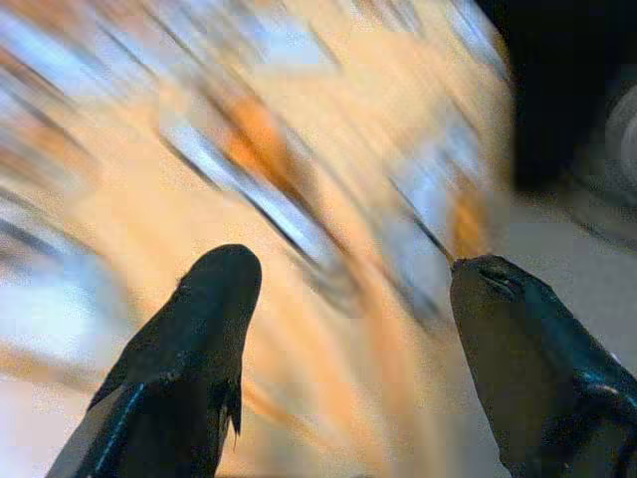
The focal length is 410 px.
In terms of distance to the camera, which is greater: pixel (9,185) or pixel (105,122)? -> pixel (105,122)
What distance separates pixel (544,357) from pixel (339,237) in mm? Number only. -> 215
Compute the depth of pixel (226,248) in camera coordinates. Use mm. Number only. -> 101
I'd like to know the distance between pixel (105,122) and pixel (504,331). Use mm. Number only. -> 325
dist pixel (453,87) to pixel (226,248) in mm? Number only. -> 501
Tell me how far into the scene pixel (453,87) sits, measured from the camera. Use mm. Number only. -> 518
